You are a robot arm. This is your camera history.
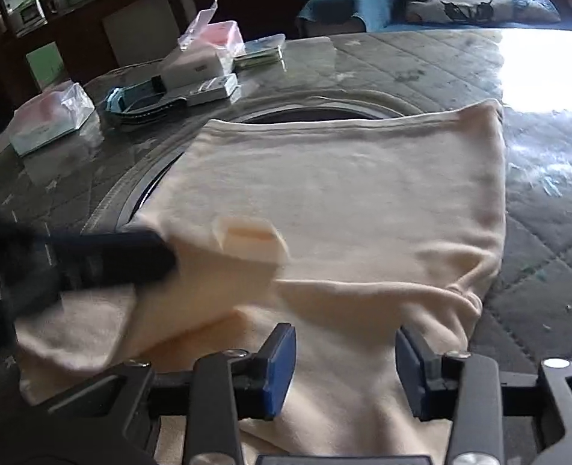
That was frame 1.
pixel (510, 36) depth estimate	466 millimeters
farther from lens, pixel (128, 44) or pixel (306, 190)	pixel (128, 44)
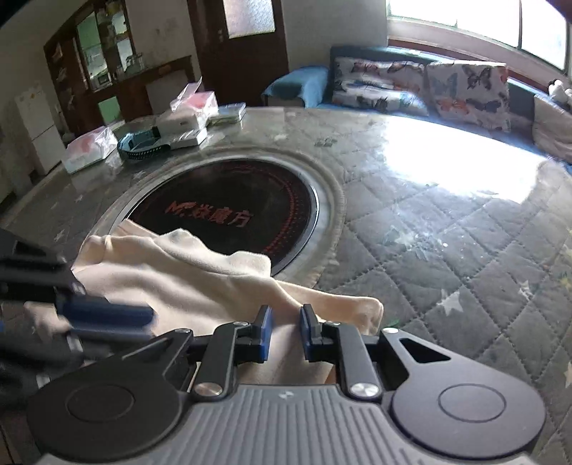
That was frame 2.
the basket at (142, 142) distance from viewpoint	445 millimeters
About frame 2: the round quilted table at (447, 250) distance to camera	206 millimeters
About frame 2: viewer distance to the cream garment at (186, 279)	181 millimeters
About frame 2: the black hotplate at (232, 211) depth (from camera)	279 millimeters
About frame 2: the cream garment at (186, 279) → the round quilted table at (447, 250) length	217 millimeters
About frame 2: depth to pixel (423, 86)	1357 millimeters
